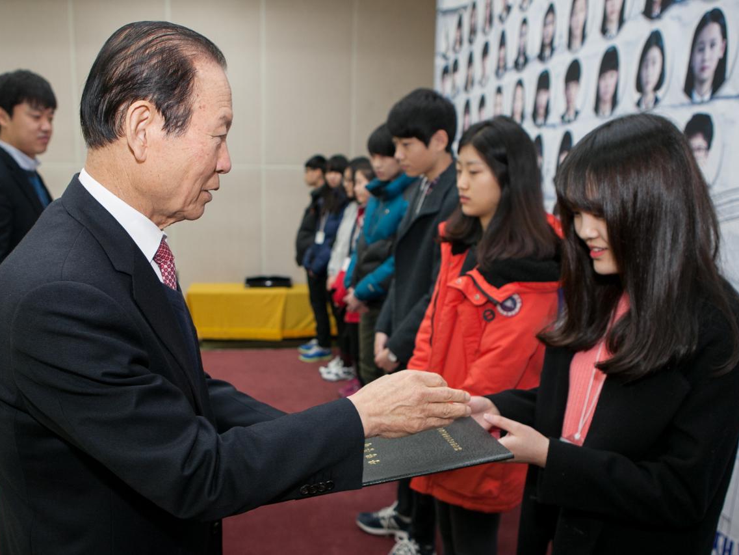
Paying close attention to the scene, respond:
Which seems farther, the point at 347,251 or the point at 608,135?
the point at 347,251

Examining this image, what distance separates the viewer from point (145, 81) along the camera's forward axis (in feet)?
2.77

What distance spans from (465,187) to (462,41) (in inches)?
106

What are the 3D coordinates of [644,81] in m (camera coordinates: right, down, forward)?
(0.92, -0.65, 1.91)

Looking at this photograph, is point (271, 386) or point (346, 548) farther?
point (271, 386)

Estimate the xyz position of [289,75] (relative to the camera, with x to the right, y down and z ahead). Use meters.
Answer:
(-0.86, -2.18, 6.17)

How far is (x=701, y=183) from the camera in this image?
1.06 m

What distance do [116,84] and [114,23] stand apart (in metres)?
6.02

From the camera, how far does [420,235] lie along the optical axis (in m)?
2.38

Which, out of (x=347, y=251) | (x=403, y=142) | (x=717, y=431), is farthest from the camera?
(x=347, y=251)

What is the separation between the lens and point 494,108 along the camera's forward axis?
342 cm

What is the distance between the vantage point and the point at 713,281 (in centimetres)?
106

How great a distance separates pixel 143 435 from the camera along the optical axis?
2.55 feet

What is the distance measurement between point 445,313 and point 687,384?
0.84 metres

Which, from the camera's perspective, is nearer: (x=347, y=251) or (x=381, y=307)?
(x=381, y=307)

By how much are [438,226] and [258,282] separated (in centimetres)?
405

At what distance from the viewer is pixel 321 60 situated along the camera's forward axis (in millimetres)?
6184

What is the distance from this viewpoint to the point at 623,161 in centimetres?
107

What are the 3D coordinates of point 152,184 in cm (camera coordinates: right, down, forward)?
(-34, -14, 89)

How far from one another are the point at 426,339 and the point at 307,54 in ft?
16.4

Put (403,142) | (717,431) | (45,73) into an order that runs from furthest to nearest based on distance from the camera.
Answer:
1. (45,73)
2. (403,142)
3. (717,431)

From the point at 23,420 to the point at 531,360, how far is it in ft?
4.38

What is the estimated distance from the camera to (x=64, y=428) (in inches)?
30.7
